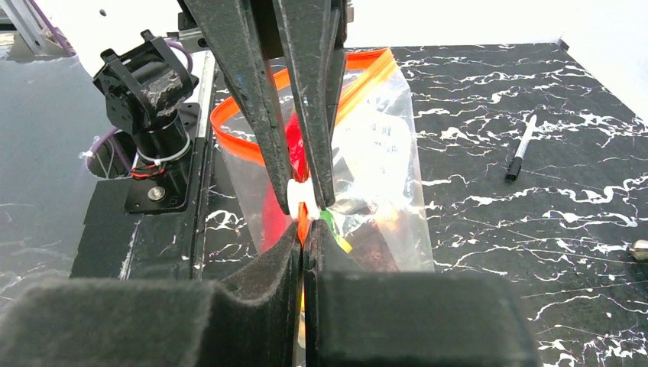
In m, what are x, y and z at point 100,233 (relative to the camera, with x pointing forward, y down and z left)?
(0.362, 0.051, 0.247)

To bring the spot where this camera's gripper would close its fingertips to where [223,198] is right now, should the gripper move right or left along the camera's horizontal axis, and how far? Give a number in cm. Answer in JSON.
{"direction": "left", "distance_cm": 11.4}

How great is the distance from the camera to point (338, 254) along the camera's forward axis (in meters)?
0.098

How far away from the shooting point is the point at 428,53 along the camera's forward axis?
0.642 metres

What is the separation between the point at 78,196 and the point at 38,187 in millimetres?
55

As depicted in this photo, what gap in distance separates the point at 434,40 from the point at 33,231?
0.722 m

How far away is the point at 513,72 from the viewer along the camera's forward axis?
616 millimetres

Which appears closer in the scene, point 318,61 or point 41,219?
point 318,61

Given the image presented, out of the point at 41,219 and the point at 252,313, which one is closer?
the point at 252,313

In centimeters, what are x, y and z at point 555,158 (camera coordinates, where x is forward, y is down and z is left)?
(47.7, -4.1, -33.7)

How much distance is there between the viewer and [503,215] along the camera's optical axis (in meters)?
0.407

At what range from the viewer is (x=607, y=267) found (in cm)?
36.9

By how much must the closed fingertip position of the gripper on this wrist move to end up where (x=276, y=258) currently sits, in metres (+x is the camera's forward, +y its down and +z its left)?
(-0.054, 0.003, 0.006)

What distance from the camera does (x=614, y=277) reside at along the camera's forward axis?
1.190ft

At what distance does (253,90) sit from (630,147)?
0.630 metres

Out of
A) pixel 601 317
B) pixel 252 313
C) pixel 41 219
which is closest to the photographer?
pixel 252 313

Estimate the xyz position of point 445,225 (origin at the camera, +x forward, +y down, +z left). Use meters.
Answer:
(0.395, 0.046, -0.144)

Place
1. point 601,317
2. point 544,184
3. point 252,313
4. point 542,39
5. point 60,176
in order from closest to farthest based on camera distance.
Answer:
point 252,313
point 601,317
point 60,176
point 544,184
point 542,39

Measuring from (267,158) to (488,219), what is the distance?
1.201 feet

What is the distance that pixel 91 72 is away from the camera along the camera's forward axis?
331 mm

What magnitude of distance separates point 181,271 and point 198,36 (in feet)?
0.876

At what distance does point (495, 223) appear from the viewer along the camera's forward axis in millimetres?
400

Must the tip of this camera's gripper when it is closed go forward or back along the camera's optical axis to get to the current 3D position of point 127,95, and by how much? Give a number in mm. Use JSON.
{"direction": "forward", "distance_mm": 172}

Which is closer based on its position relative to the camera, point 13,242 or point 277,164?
point 277,164

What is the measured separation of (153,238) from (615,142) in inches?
26.31

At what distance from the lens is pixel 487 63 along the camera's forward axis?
632mm

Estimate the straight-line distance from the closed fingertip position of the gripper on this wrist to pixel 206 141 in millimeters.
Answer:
364
